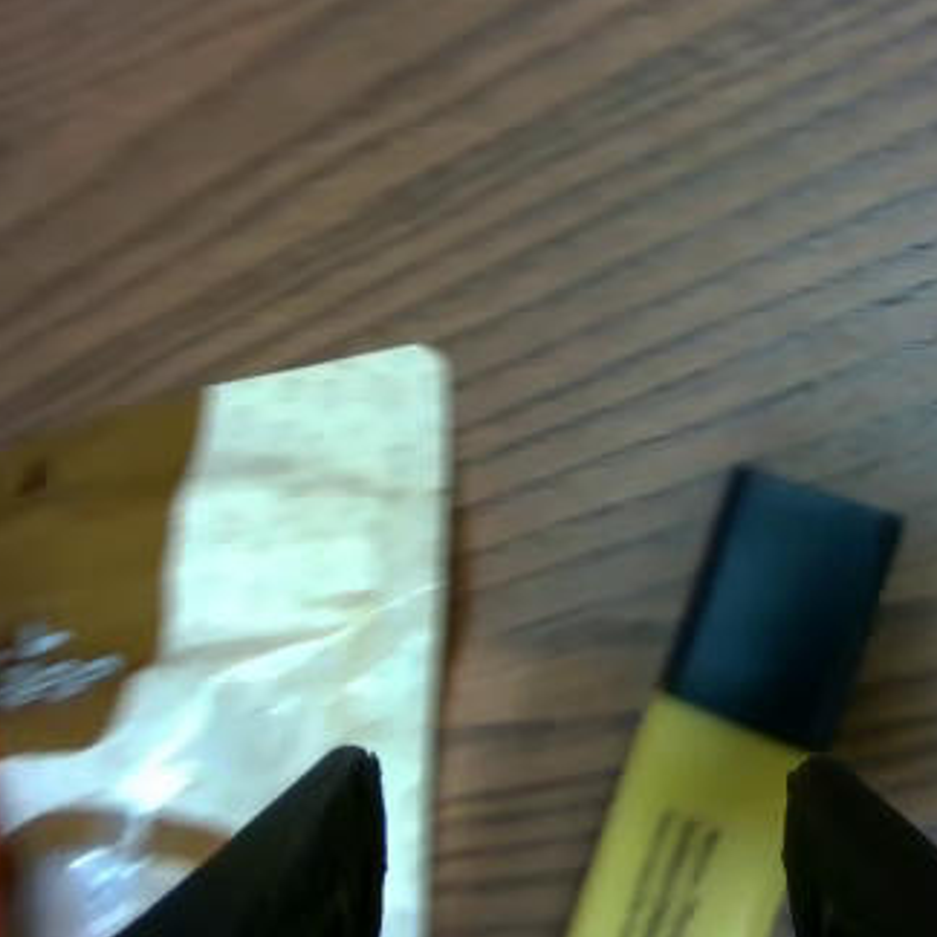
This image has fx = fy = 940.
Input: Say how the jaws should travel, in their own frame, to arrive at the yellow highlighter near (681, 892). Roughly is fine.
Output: 1 cm to the right, 3 cm down and 2 cm forward
